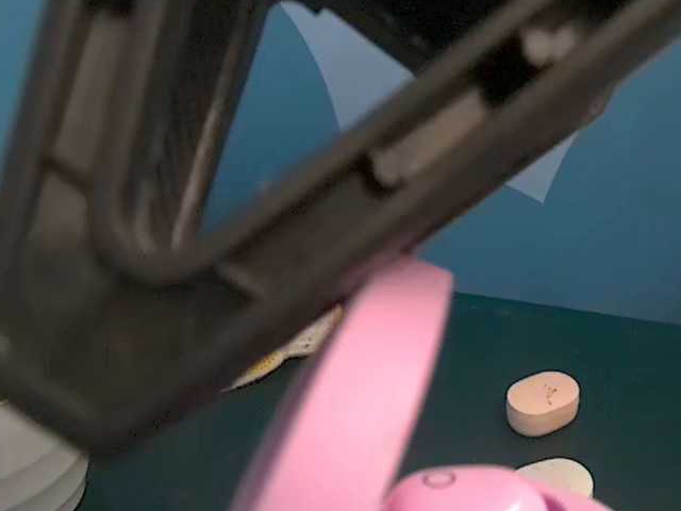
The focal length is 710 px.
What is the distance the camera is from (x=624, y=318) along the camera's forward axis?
65.7 cm

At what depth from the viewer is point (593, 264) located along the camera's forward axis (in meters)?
0.698

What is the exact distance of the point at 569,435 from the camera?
21.15 inches

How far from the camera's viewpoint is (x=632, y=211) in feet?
2.163

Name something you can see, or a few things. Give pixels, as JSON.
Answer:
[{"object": "lid", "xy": [327, 496]}]

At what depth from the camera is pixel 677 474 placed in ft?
1.621

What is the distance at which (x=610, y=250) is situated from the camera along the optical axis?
0.685 metres

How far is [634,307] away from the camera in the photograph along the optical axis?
70.3 cm
